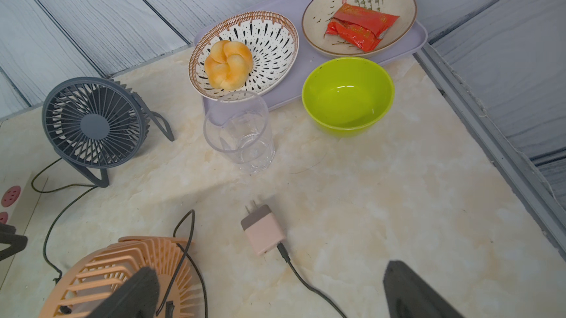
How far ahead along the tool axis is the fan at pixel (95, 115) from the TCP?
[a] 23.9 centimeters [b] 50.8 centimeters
a
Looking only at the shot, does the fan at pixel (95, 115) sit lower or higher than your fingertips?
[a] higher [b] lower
a
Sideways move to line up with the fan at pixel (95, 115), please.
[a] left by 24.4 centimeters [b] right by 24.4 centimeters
a
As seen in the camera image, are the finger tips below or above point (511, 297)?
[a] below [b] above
b
